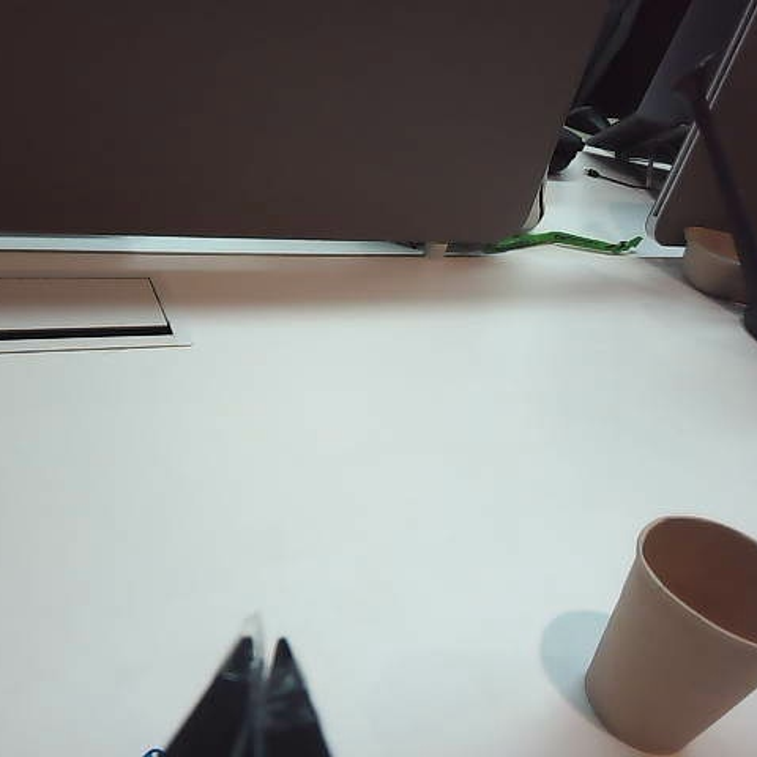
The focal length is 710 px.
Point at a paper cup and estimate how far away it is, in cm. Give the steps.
Position in the image: (705, 656)
Edges: (634, 562), (740, 702)
Size in the image = sqrt((740 - 634)^2 + (702 - 562)^2) = 176 px
Actual size ≈ 7.2 cm
Distance = focal length * actual size / size in the image = 710 * 7.2 / 176 = 29.0 cm
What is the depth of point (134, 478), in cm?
41.5
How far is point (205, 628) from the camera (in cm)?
34.3
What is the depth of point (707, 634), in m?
0.284
